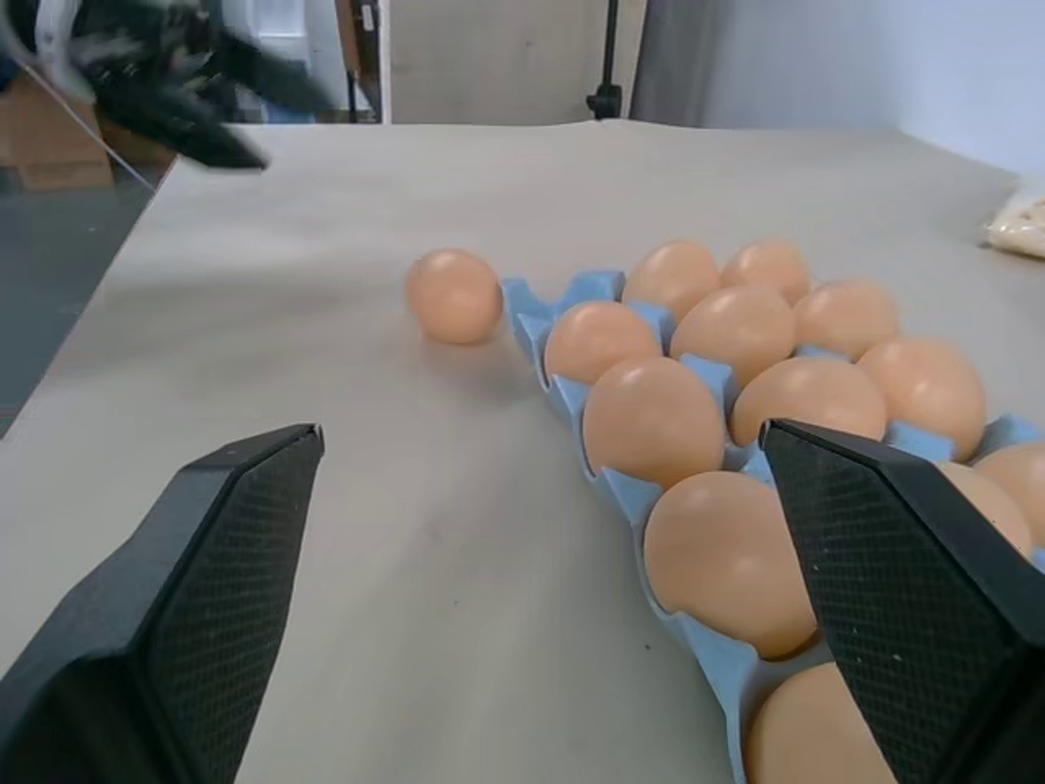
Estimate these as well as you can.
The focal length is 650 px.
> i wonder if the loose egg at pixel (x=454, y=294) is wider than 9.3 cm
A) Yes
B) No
B
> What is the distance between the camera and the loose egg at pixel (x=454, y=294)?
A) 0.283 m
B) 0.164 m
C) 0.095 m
A
